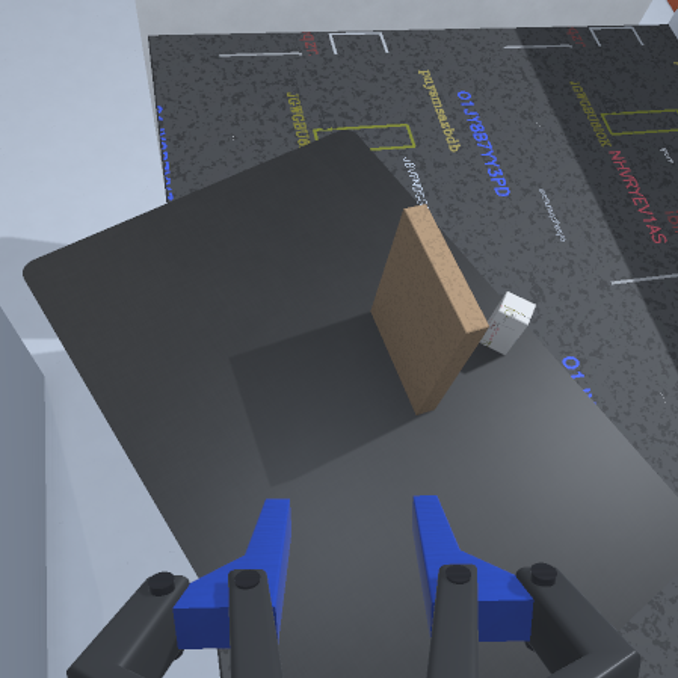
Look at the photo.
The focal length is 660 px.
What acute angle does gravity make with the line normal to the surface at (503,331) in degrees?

90

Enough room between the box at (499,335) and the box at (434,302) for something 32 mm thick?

yes

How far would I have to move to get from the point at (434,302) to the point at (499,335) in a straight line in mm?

140

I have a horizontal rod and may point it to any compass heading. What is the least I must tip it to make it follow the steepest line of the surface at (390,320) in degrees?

90

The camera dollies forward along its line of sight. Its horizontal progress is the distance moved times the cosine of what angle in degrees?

61

